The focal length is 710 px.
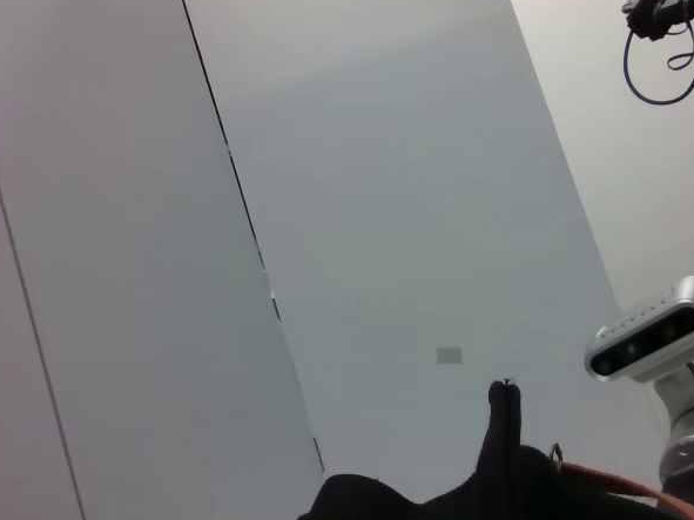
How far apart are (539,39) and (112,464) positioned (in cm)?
189.7

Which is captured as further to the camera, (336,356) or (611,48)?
(611,48)

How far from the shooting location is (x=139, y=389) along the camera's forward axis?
64.3 centimetres

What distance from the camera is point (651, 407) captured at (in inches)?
32.20

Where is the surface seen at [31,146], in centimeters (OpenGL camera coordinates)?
(-27.6, 10.0, -62.8)

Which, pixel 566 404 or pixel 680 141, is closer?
pixel 566 404

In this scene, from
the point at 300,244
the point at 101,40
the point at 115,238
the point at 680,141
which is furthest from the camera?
the point at 680,141

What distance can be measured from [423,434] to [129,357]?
395 mm

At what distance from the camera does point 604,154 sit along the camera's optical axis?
2.06 m

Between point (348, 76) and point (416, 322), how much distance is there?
0.34 meters

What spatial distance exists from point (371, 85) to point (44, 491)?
632mm

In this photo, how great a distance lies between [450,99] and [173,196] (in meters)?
0.36

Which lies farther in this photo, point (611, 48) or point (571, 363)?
point (611, 48)

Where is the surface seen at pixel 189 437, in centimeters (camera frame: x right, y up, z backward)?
(-15.2, -17.1, -68.7)

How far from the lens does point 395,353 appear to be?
899 millimetres

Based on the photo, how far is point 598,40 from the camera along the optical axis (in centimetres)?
207.5

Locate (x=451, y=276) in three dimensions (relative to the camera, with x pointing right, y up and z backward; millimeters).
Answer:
(129, -20, -888)

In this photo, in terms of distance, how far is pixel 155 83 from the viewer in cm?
87.5

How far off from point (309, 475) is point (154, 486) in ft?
0.97

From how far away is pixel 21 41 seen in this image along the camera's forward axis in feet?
2.19

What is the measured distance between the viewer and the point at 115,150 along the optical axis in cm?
74.4

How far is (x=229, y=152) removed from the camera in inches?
38.99

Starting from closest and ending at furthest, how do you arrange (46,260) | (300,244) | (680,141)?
(46,260), (300,244), (680,141)
